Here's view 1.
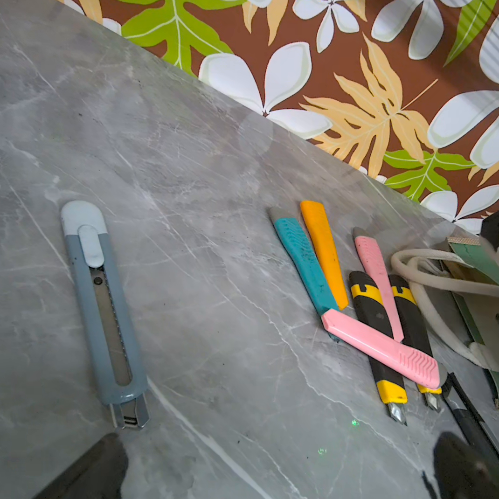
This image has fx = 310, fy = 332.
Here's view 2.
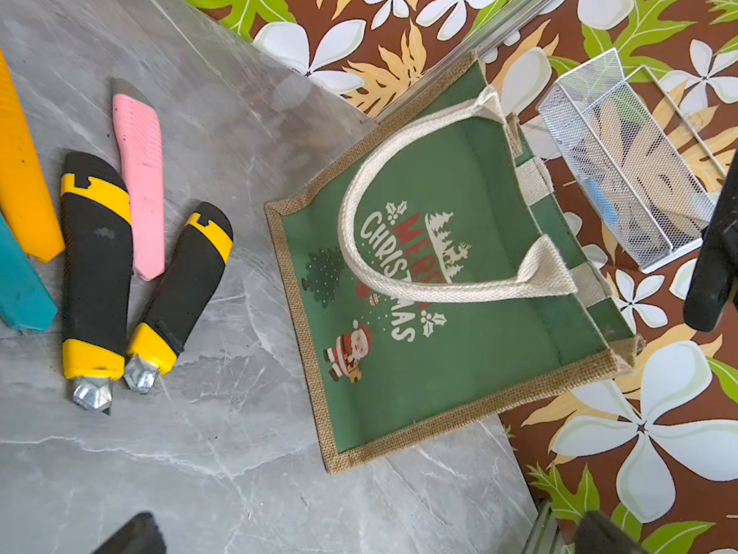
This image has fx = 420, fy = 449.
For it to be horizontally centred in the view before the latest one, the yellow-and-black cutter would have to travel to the left.
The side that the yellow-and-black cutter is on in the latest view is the left.
